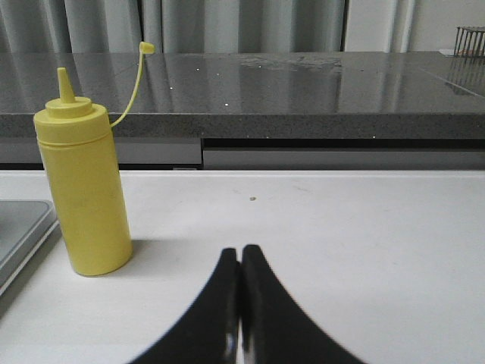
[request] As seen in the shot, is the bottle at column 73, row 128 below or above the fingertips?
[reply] Above.
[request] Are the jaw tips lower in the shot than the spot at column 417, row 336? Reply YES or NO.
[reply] NO.
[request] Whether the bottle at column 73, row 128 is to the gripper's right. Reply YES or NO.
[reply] NO
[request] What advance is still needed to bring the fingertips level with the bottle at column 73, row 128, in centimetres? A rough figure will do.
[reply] Approximately 20 cm.
